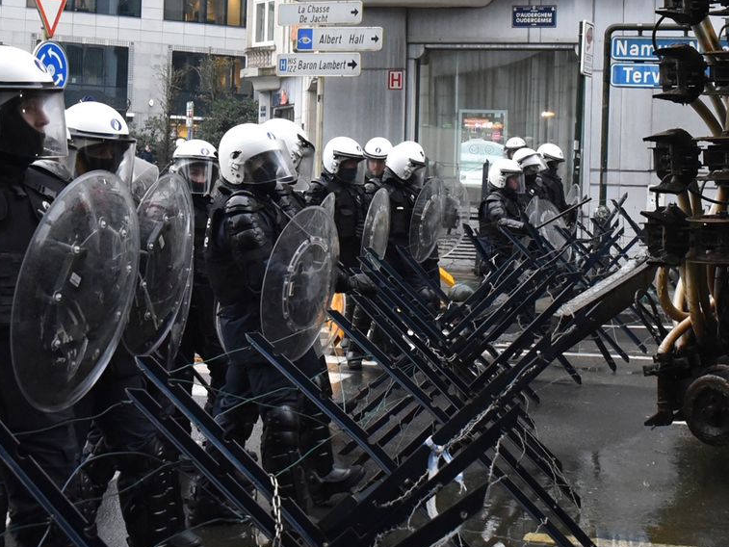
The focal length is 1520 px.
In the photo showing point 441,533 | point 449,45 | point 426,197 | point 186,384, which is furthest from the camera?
point 449,45

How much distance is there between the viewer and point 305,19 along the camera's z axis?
19.0m

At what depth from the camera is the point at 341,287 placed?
8942mm

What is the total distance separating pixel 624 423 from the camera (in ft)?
35.7

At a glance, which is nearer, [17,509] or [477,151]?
[17,509]

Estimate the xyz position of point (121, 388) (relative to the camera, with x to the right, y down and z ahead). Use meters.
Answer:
(-0.92, 0.44, 5.99)

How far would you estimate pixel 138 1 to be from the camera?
6123cm

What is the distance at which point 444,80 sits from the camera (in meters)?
21.7

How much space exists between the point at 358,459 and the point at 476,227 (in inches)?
374

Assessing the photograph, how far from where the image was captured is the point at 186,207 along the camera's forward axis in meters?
5.65

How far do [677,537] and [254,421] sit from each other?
226 centimetres

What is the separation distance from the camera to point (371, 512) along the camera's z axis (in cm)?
441

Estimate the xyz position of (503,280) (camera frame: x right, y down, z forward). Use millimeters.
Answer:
(988, 51, 10803)

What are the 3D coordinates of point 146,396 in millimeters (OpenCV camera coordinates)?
(-744, 421, 5391)

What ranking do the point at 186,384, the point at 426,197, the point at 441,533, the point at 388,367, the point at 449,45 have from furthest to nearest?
1. the point at 449,45
2. the point at 426,197
3. the point at 388,367
4. the point at 186,384
5. the point at 441,533

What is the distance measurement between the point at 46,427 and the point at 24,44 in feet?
178

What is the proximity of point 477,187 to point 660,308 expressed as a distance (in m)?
8.08

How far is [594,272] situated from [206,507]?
23.5 ft

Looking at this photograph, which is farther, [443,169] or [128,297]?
[443,169]

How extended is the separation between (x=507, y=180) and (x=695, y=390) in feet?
27.6

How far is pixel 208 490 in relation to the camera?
303 inches

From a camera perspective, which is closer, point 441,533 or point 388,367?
point 441,533

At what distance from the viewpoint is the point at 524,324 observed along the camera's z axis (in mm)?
10108
